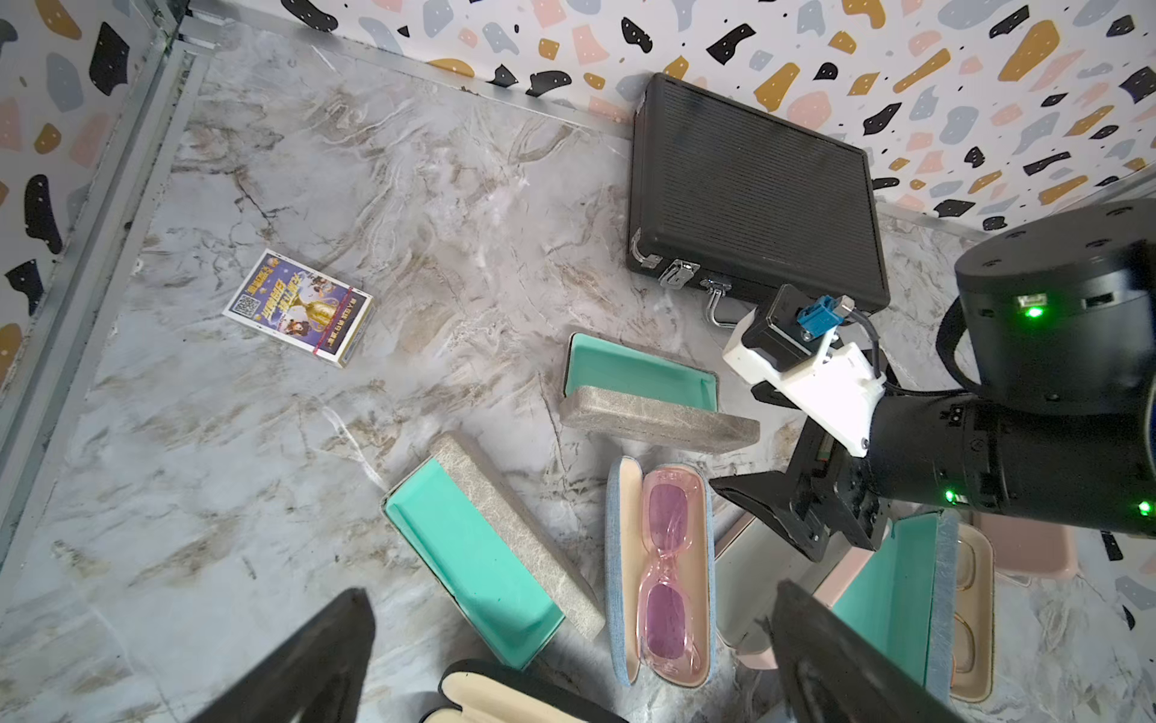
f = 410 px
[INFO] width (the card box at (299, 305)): 2.3in.
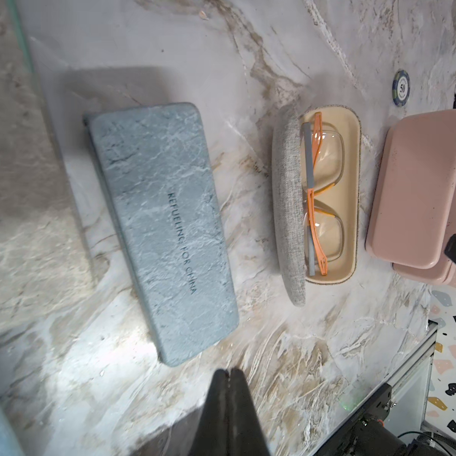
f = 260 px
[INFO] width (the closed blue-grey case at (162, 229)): 2.5in.
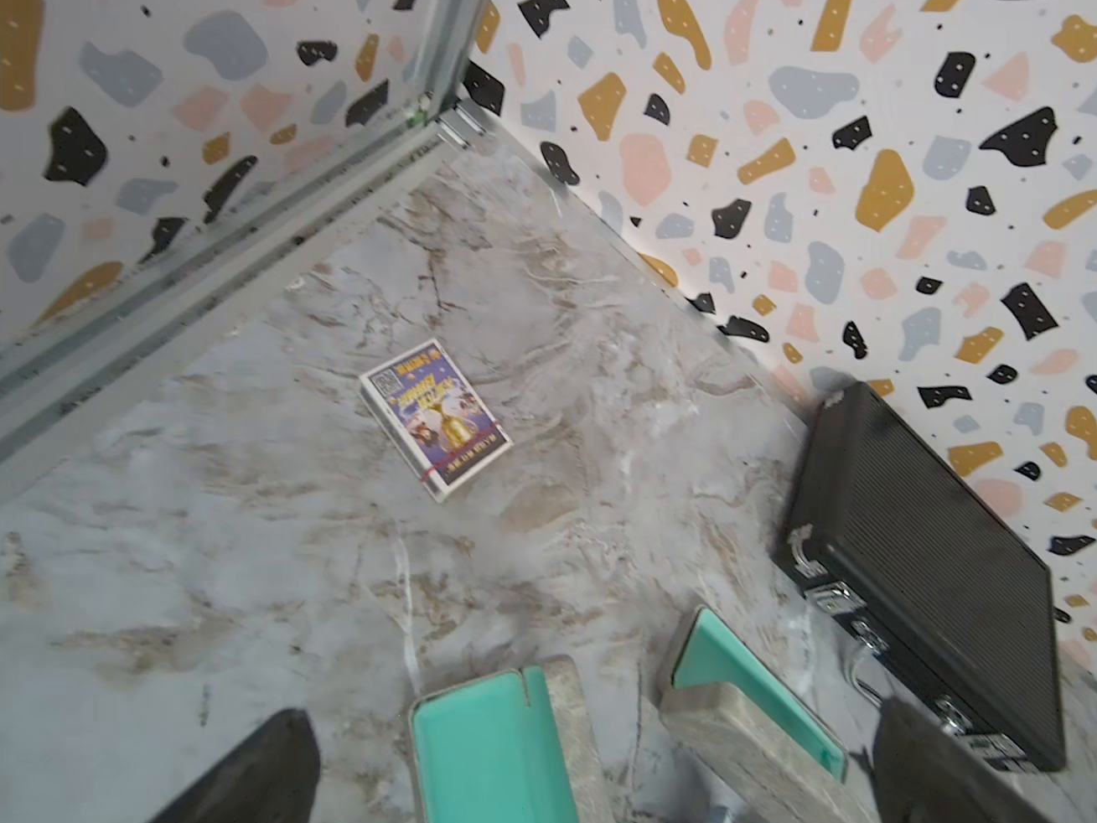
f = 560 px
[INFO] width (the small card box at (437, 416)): 2.4in.
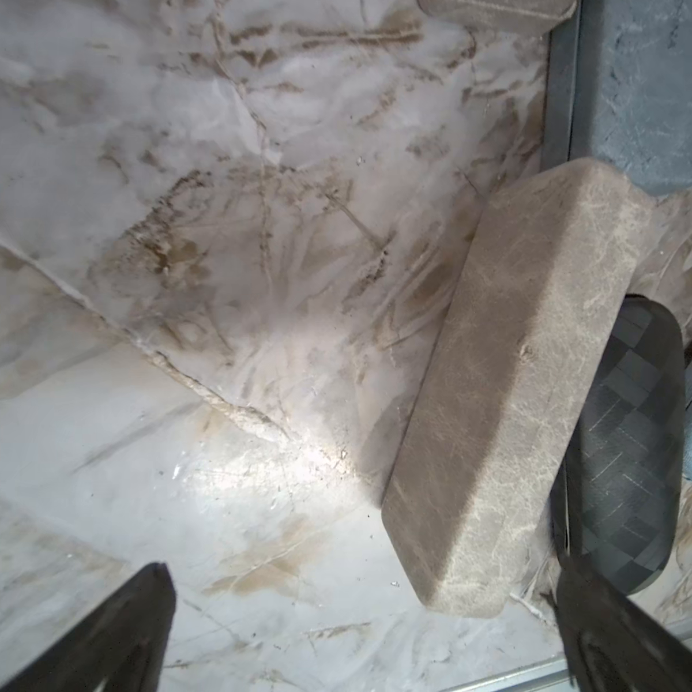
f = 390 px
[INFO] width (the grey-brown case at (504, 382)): 2.5in.
